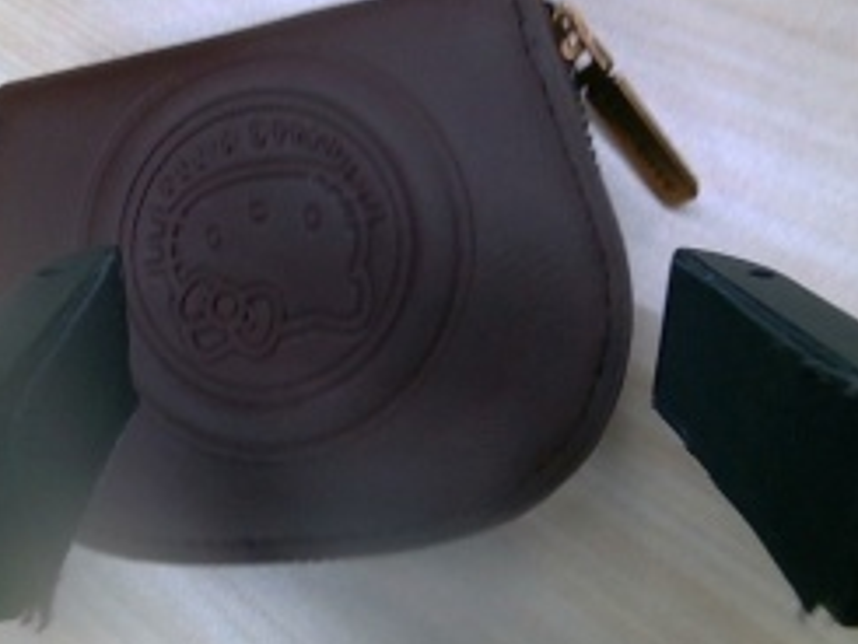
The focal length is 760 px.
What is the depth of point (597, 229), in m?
0.108
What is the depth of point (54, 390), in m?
0.075
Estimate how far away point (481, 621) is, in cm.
13.1
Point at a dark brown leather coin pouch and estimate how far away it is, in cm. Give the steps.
Pixel: (327, 166)
Edges: (240, 33), (362, 551)
Apparent size = √((362 − 240)² + (551 − 33)²) = 532 px
Physical size ≈ 8.3 cm
Distance from the camera = focal length × physical size ÷ apparent size = 760 × 8.3 ÷ 532 = 11.9 cm
